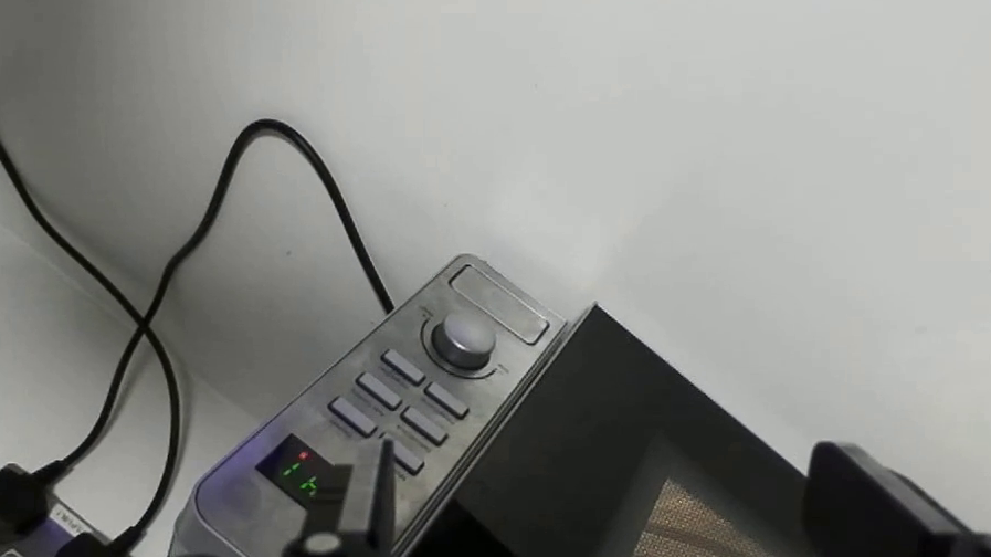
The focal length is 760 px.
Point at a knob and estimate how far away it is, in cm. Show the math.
Location: (465, 340)
Edges: (436, 327), (491, 354)
Apparent span = sqrt((491 - 436)^2 + (354 - 327)^2) = 61 px
Physical span ≈ 3.2 cm
Depth = focal length * physical span / apparent span = 760 * 3.2 / 61 = 39.9 cm
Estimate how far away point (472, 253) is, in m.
0.477
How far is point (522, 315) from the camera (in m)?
0.439
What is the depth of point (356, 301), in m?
0.550
